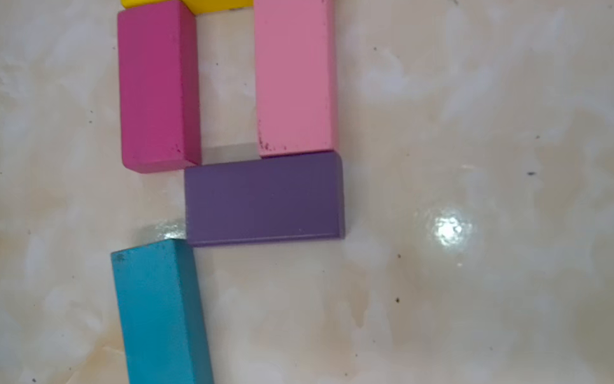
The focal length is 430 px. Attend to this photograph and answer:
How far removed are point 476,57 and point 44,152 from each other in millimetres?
196

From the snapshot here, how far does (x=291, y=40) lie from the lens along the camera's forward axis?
0.172m

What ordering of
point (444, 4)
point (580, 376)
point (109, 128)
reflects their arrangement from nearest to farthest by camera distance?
point (580, 376)
point (444, 4)
point (109, 128)

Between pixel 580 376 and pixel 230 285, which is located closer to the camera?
pixel 580 376

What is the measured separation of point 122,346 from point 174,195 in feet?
0.220

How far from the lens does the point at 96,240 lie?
19.7 centimetres

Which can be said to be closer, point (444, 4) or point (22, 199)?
point (444, 4)

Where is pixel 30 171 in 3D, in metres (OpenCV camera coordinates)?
(-0.132, -0.008, 0.211)

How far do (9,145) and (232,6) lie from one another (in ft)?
0.415

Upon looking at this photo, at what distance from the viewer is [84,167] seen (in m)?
0.204

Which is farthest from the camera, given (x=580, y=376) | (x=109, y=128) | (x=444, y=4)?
(x=109, y=128)

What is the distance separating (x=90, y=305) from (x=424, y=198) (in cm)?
15.4

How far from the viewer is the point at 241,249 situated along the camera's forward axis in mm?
181

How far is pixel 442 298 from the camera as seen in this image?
157 millimetres

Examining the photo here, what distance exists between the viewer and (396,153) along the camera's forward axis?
17.1 cm

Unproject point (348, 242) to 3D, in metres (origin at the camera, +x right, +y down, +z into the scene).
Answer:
(0.017, 0.019, 0.169)

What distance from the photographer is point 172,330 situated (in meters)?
0.166

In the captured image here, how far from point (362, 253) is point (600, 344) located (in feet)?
0.293

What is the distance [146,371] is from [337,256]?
0.088 m

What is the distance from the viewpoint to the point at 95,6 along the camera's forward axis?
218mm

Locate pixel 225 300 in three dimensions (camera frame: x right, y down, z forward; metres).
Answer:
(-0.035, 0.044, 0.179)

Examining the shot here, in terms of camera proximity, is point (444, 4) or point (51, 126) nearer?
point (444, 4)

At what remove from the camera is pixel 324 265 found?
170 millimetres
